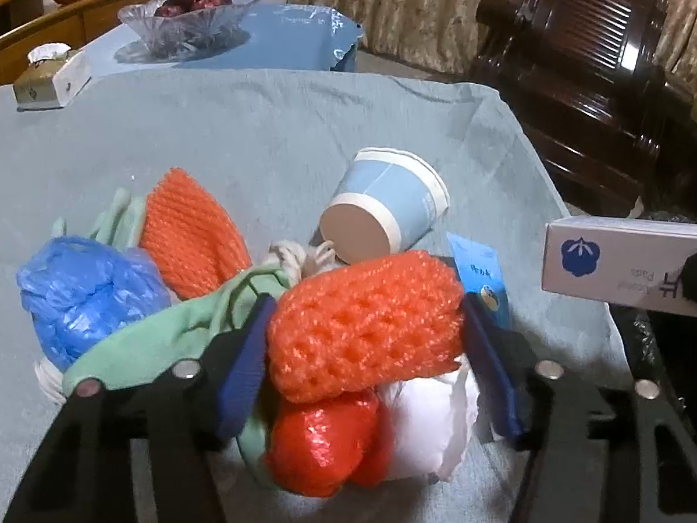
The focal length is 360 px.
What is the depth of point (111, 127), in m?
0.318
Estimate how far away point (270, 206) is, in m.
0.265
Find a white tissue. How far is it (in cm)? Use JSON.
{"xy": [435, 412], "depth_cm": 15.1}
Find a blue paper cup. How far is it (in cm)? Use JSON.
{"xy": [390, 197], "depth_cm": 21.4}
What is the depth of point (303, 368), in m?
0.095
